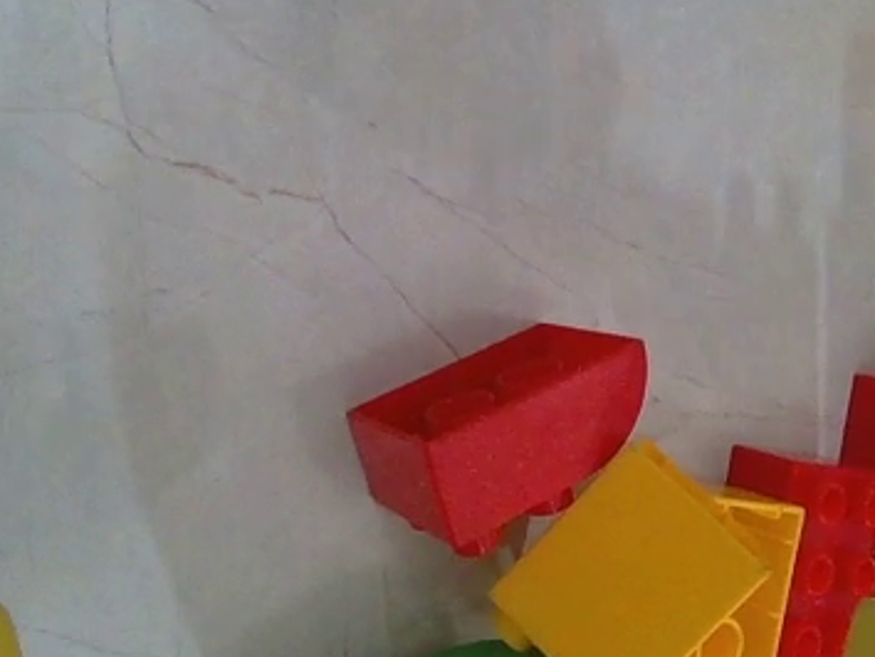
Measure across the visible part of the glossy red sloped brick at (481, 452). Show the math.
Real size ≈ 5.4 cm
Endpoints: (377, 500), (646, 377)
Size in pixels = √((646 - 377)² + (500 - 377)²) = 296 px
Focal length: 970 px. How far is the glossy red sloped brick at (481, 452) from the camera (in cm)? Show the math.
Distance from the camera = focal length · real size / size in pixels = 970 · 5.4 / 296 = 17.7 cm
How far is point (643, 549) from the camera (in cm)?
16.7
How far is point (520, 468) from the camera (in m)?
0.164
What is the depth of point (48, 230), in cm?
15.5
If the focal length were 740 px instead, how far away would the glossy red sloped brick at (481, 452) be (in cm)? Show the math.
Distance from the camera = focal length · real size / size in pixels = 740 · 5.4 / 296 = 13.5 cm
